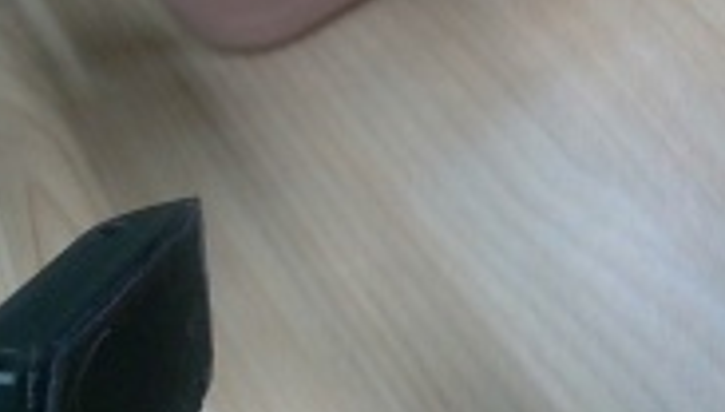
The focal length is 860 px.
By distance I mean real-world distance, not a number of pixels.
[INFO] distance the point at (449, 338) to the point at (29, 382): 14.5cm
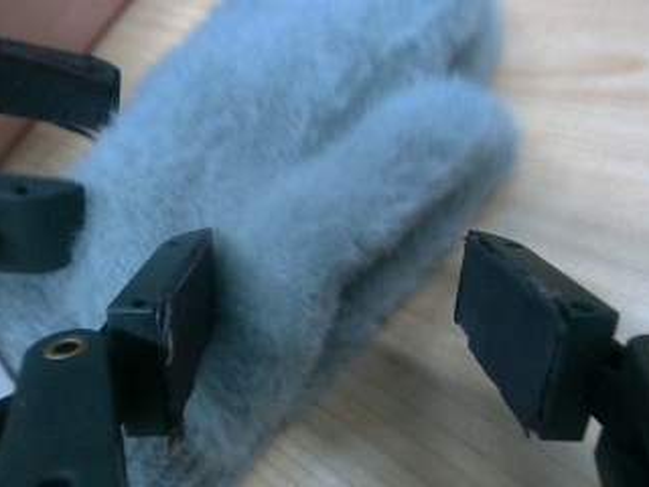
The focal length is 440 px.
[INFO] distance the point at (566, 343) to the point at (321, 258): 4.3cm
